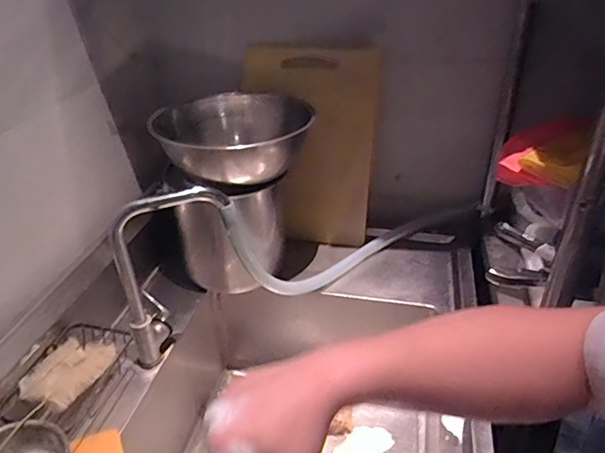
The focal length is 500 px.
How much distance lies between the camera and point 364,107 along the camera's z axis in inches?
49.04

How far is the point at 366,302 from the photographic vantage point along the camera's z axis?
3.635 feet

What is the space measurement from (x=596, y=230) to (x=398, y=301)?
538mm

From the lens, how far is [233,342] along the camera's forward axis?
4.354 ft

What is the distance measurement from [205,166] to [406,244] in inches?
21.77

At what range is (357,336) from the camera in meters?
1.220

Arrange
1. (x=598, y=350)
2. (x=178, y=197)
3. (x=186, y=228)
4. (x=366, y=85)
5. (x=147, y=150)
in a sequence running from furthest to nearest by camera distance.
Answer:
(x=147, y=150) > (x=366, y=85) > (x=186, y=228) > (x=178, y=197) > (x=598, y=350)

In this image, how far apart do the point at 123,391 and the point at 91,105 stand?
0.572 meters

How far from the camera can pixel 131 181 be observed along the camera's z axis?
1.201 m

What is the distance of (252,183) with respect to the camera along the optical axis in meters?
1.026

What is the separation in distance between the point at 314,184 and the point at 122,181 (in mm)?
471

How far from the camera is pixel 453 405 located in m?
0.389

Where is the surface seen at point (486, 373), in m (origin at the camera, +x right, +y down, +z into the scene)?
(0.139, 0.111, 0.380)

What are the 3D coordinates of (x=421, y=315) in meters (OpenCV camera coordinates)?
(0.260, 0.195, 1.099)

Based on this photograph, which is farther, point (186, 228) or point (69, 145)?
point (186, 228)

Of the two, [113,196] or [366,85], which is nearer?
[113,196]

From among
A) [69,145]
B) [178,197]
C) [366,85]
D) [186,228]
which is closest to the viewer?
[178,197]

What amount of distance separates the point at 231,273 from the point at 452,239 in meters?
0.558

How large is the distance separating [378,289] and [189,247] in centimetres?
42.5

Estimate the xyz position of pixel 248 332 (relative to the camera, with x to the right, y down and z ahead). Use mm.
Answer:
(-139, 274, 1292)

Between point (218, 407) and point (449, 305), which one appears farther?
point (449, 305)

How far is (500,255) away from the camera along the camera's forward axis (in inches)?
44.23

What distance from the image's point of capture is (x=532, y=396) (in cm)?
38.2
